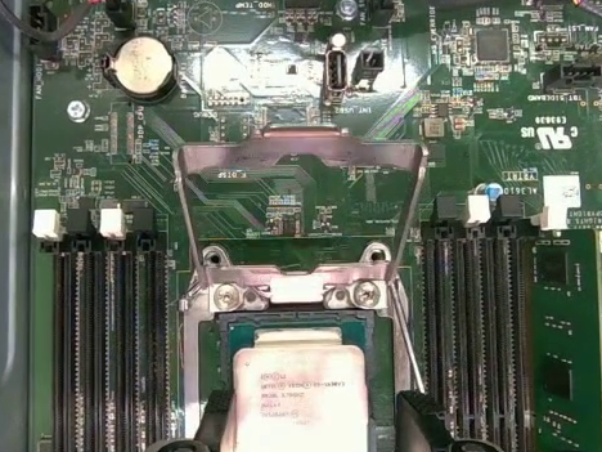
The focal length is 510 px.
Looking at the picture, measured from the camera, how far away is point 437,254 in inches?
6.88

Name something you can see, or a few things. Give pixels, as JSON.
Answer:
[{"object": "cpu cover", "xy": [291, 151]}]

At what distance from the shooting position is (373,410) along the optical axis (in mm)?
171

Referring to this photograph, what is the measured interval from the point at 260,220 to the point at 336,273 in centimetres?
3.1

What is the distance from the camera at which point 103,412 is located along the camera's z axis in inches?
6.63

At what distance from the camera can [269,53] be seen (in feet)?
0.59

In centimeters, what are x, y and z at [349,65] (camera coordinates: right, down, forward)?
(1.7, -5.7, 18.0)

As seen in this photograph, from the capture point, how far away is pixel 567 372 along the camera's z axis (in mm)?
155

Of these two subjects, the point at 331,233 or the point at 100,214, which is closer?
the point at 100,214

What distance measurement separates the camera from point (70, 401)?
168mm

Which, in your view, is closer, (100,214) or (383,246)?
(100,214)

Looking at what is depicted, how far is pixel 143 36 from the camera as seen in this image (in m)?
0.17

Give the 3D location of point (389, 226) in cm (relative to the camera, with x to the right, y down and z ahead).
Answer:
(3.0, 0.0, 17.7)

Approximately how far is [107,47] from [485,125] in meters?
0.14

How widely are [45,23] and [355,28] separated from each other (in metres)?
0.11

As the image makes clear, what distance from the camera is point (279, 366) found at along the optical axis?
164mm
